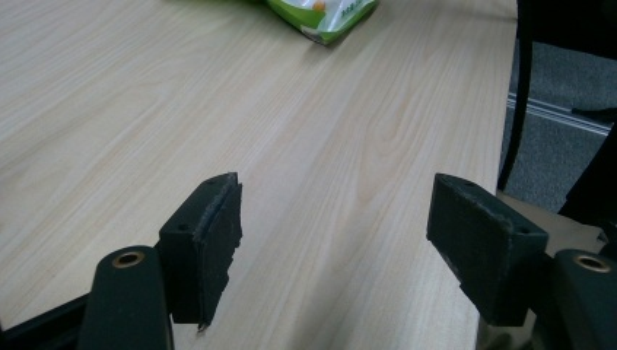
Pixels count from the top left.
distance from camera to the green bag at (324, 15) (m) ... 0.25
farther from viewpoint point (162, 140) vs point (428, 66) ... point (428, 66)
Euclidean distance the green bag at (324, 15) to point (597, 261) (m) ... 0.24
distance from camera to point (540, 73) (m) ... 1.18
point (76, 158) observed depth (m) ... 0.19
